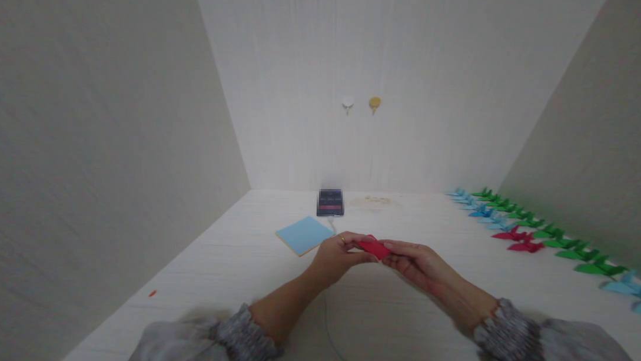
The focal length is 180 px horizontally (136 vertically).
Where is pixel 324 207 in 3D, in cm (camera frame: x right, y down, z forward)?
(1.2, 10.4, 54.7)

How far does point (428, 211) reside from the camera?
521 millimetres

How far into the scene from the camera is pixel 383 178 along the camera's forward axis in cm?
61.1

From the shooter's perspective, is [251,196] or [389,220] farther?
[251,196]

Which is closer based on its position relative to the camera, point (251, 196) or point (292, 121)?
point (292, 121)

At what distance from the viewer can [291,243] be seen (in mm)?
428

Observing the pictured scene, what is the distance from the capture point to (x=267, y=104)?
0.489 metres

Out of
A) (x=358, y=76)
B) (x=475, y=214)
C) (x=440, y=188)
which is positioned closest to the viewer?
(x=358, y=76)

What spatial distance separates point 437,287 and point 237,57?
724 mm

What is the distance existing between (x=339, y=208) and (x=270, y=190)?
27.4cm

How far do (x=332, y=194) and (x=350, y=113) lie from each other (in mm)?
332

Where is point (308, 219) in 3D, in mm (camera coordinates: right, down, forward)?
(-31, 135, 505)

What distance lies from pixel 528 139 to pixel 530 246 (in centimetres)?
37.6

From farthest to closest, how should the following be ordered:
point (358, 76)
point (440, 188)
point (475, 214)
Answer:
1. point (440, 188)
2. point (475, 214)
3. point (358, 76)

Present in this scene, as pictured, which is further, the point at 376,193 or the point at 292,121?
the point at 376,193

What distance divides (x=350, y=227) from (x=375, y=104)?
42.9 cm

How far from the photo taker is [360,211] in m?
0.532

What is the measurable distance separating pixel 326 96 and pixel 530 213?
67.4 cm

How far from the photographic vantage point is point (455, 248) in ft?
1.299

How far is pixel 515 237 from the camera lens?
418 millimetres

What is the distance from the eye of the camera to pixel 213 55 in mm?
430

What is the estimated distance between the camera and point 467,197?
0.564 meters

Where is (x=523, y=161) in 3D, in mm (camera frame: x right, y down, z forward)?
(605, -75, 516)
